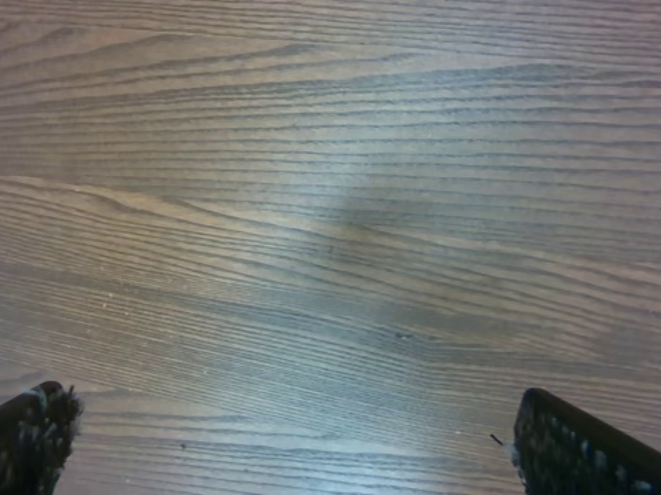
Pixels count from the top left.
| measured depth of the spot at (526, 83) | 30 centimeters. |
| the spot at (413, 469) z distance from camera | 34 centimeters. |
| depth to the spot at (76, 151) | 34 centimeters. |
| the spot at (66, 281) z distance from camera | 35 centimeters. |
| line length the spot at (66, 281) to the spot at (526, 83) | 37 centimeters. |
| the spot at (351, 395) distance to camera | 34 centimeters. |
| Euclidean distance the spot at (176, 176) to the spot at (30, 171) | 13 centimeters. |
